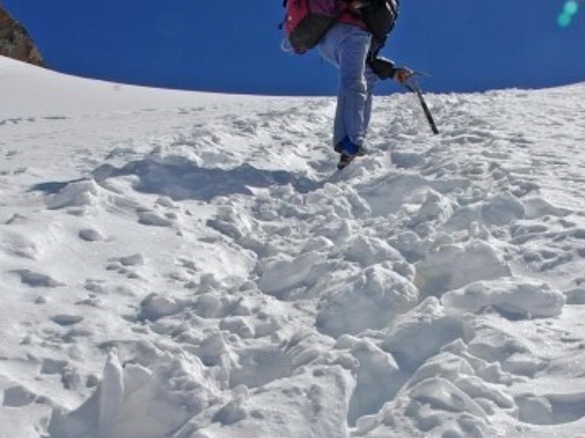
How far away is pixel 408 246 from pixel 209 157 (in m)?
2.76

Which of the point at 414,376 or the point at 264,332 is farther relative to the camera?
the point at 264,332

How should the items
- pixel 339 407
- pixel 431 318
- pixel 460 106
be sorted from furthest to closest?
pixel 460 106
pixel 431 318
pixel 339 407

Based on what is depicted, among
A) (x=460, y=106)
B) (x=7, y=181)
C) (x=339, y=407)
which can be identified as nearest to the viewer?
(x=339, y=407)

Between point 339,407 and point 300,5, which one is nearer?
point 339,407

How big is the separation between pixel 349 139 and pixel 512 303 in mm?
3564

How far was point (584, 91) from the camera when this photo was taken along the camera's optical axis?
531 inches

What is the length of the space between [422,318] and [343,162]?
11.8 ft

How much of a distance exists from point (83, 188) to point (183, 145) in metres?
1.79

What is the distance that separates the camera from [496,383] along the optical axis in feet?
9.31

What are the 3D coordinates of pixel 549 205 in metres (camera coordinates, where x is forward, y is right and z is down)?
(4.81, 1.34, -0.07)

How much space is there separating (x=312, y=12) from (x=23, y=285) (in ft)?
12.3

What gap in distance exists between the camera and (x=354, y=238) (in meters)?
4.67

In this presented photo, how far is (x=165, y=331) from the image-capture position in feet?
11.8

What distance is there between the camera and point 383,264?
13.7 ft

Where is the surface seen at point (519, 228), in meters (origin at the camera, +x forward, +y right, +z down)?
(4.50, 1.10, 0.05)

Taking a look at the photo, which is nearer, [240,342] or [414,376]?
[414,376]

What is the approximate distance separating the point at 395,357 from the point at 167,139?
4676mm

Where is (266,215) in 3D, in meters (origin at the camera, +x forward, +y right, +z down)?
(5.54, -0.15, -0.02)

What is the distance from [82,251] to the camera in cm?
444

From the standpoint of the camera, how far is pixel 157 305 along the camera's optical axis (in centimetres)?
383

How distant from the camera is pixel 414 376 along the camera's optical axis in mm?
2938

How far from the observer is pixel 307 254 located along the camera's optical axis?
14.5ft
